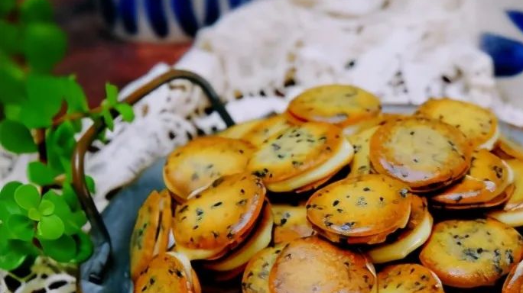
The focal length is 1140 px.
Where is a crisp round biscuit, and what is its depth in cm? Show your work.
Position in the image: (322, 281)
Edges: (269, 275), (376, 288)
Apparent size = sqrt((376 - 269)^2 + (288 - 275)^2) = 108 px
True size: about 4.2 cm
Distance from the camera = focal length * true size / apparent size = 1140 * 4.2 / 108 = 44.3 cm
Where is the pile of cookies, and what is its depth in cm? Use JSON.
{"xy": [355, 256], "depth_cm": 45.4}
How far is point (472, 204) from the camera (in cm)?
47.2
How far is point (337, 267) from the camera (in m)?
0.448
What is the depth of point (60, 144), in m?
0.510
